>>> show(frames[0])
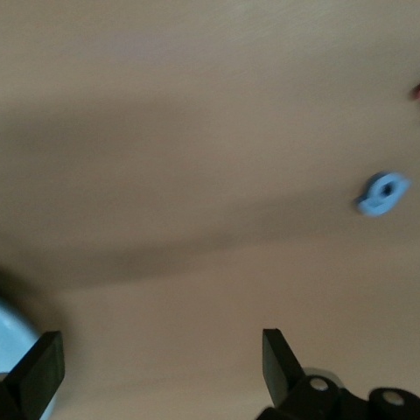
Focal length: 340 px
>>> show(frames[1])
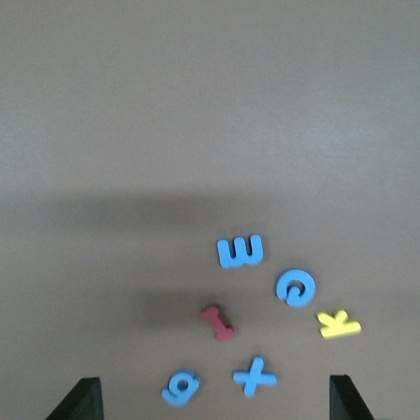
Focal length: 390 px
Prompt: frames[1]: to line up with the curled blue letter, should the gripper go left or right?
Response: right

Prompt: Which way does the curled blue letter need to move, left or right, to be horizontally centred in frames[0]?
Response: left

